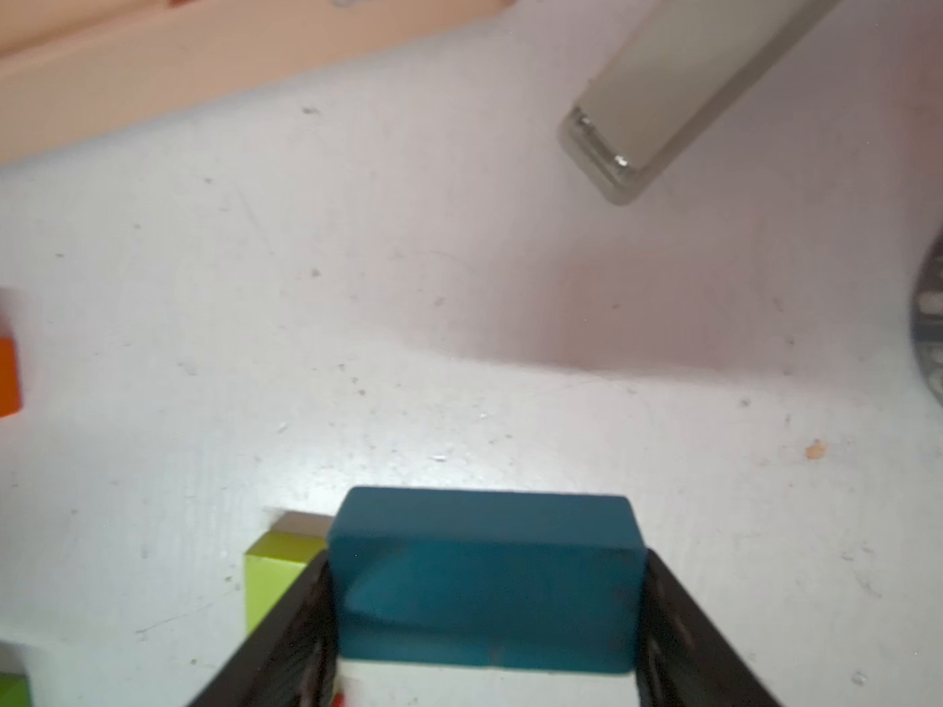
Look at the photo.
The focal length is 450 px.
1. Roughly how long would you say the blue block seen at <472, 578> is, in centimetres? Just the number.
5.8
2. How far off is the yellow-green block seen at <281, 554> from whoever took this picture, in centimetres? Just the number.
16.3
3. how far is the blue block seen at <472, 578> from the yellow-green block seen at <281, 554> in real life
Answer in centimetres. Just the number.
11.4
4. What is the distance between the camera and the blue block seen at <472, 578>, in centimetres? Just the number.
8.3
